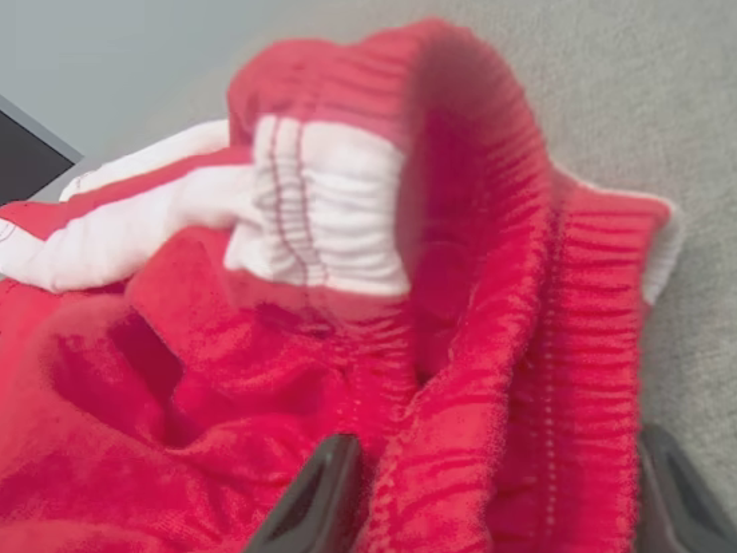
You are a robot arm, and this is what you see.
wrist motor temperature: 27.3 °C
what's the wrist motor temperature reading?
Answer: 27.3 °C
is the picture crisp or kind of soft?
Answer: soft and a bit blurry
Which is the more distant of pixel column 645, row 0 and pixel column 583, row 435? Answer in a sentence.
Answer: Pixel column 645, row 0 lies farther out.
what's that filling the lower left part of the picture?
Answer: it's a piece of red clothing with white stripes.
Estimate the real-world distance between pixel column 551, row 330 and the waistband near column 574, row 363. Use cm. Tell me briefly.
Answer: Around 0.6 centimetres.
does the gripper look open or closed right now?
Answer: open, fingers apart
